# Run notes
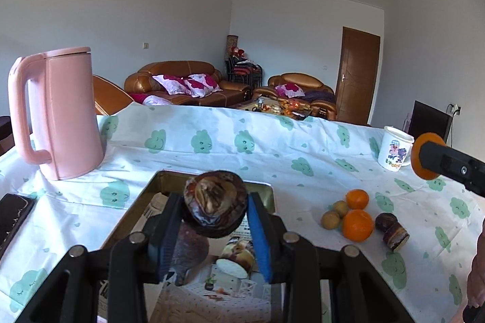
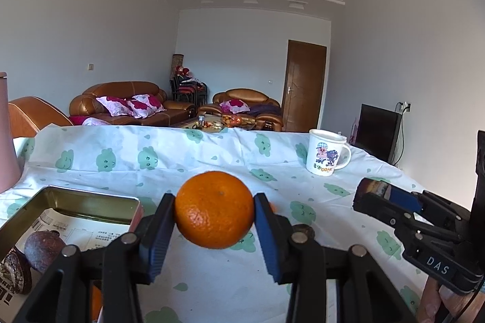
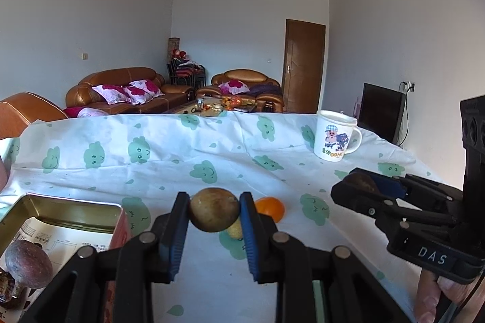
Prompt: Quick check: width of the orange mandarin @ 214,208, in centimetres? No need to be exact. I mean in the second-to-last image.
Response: 4

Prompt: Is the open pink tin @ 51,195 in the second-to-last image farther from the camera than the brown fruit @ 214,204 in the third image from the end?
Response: Yes.

